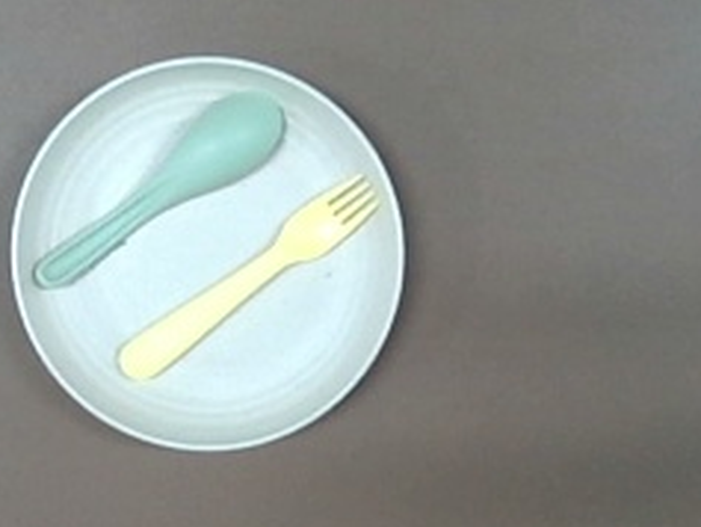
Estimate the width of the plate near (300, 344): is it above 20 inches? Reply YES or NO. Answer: NO
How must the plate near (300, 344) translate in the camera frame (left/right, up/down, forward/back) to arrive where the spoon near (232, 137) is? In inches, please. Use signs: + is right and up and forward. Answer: [-1.4, +4.0, -1.2]
